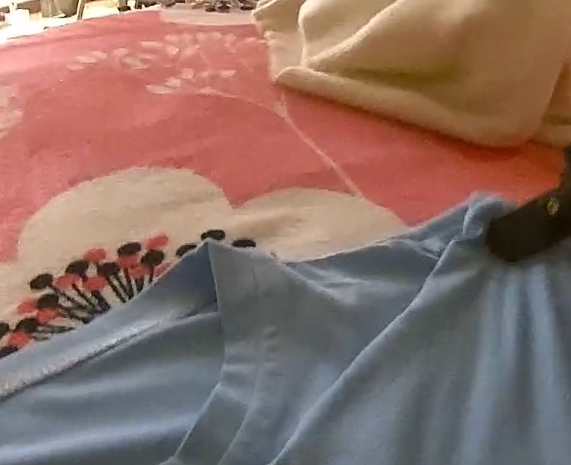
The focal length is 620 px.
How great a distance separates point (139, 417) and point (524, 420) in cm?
11.8

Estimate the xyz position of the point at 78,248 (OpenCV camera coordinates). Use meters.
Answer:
(-0.092, 0.005, 0.266)

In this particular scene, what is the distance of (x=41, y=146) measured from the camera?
0.355 metres

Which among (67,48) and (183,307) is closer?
(183,307)

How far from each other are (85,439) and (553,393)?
0.146 metres

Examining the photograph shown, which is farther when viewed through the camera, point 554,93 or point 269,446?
point 554,93

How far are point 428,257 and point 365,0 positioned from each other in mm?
290

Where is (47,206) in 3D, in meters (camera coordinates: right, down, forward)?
(-0.120, -0.016, 0.298)

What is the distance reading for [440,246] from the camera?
0.804ft

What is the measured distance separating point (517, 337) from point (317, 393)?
7.3 centimetres

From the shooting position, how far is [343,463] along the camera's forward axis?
160 mm

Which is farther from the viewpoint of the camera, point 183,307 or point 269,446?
point 183,307

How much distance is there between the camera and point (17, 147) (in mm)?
356

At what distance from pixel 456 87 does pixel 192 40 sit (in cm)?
23.5

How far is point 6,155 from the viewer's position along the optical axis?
1.142 ft

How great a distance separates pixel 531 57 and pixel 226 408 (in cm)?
29.0

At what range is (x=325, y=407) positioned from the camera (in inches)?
6.87

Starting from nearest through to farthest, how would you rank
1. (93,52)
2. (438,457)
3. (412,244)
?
(438,457), (412,244), (93,52)

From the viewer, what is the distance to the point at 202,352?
202 mm

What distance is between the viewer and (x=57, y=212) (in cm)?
29.1

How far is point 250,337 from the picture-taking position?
0.204 meters

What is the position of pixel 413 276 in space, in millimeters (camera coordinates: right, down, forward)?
(48, 16, 233)

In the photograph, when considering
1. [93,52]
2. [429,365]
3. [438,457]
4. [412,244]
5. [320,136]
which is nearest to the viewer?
[438,457]
